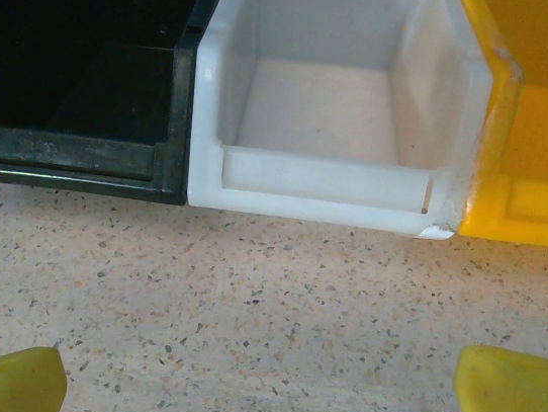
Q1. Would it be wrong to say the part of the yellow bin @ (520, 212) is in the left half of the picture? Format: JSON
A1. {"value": "yes"}

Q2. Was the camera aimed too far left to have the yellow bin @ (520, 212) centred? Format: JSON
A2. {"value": "yes"}

